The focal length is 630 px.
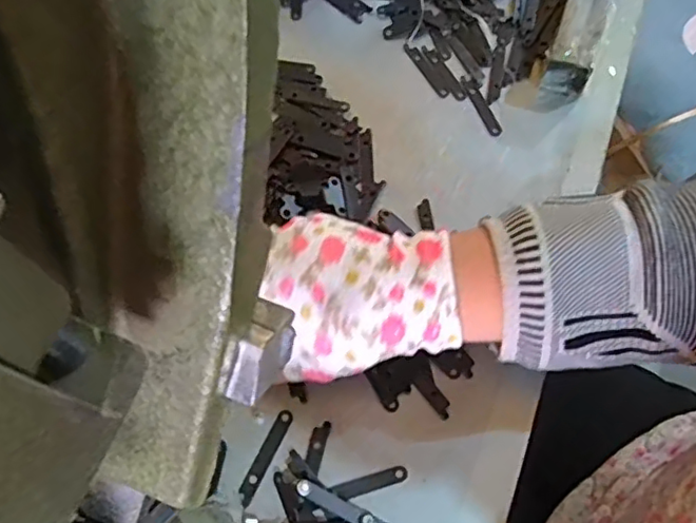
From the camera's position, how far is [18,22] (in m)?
0.103

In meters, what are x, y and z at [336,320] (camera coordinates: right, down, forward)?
(-0.005, 0.027, 0.294)

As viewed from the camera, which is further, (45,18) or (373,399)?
(373,399)

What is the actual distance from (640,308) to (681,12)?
675mm

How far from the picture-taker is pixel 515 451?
13.61 inches

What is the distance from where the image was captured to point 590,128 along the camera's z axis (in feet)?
1.403

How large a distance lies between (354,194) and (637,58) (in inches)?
21.43

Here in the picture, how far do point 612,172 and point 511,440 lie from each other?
613mm

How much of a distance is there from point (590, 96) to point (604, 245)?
183mm

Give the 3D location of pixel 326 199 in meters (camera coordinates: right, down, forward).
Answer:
(-0.014, -0.040, 0.412)

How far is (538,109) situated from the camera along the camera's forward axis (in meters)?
0.443

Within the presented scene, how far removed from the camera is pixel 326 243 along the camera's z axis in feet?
1.013

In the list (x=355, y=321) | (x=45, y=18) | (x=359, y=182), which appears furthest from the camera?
(x=359, y=182)

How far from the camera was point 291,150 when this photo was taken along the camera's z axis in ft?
1.405

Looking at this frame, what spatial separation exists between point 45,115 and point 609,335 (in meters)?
0.271

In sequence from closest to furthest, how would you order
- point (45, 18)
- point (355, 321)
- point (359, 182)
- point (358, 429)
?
point (45, 18), point (355, 321), point (358, 429), point (359, 182)

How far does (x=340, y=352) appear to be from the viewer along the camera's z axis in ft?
0.987

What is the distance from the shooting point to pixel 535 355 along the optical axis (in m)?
0.314

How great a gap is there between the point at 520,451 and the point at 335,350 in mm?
127

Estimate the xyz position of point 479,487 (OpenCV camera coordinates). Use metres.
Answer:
(0.071, 0.122, 0.341)

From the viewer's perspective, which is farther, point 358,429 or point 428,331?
point 358,429

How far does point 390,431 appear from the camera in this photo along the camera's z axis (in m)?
0.355

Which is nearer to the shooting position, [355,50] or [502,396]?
[502,396]
